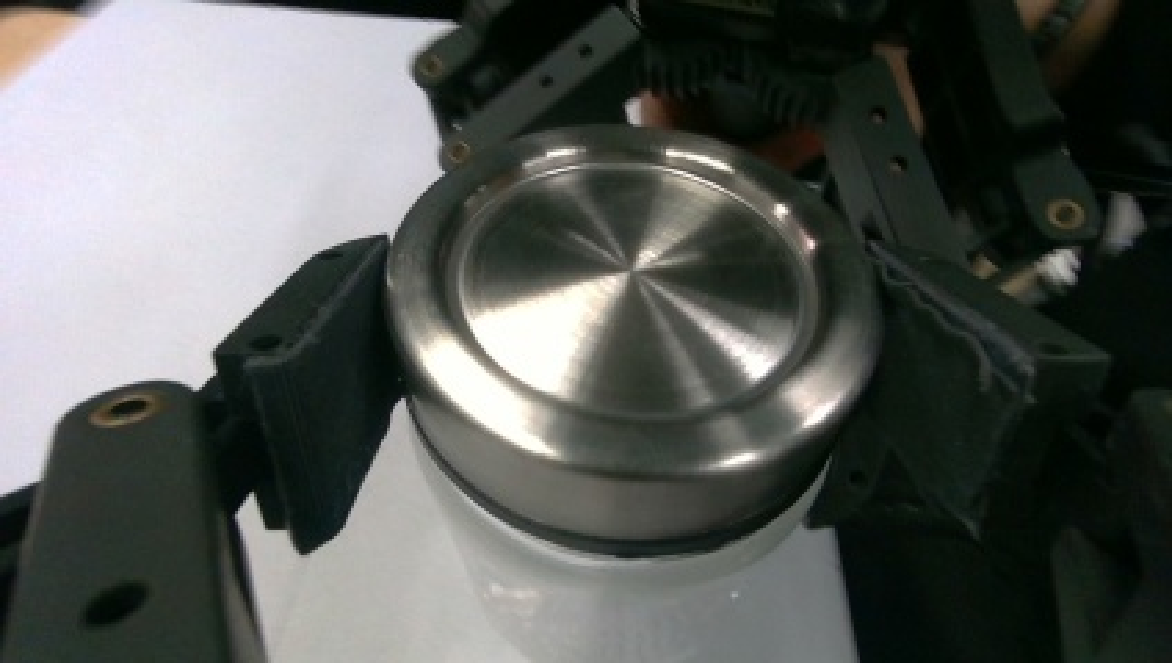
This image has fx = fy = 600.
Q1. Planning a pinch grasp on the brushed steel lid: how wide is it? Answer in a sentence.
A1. The real-world width of the brushed steel lid is close to 6.7 cm.

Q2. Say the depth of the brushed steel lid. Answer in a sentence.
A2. The z-distance from the camera to the brushed steel lid is 8.6 cm.

